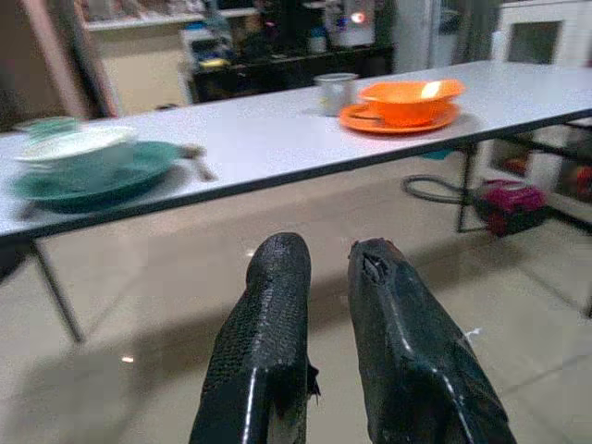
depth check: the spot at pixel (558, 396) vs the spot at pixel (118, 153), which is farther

the spot at pixel (558, 396)

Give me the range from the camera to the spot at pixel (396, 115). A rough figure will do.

roughly 0.63 m

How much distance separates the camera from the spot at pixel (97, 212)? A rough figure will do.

roughly 0.45 m

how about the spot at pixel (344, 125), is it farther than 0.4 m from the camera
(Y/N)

Y

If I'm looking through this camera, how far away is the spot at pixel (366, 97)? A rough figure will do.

roughly 0.68 m

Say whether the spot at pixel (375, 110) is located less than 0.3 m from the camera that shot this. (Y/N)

N

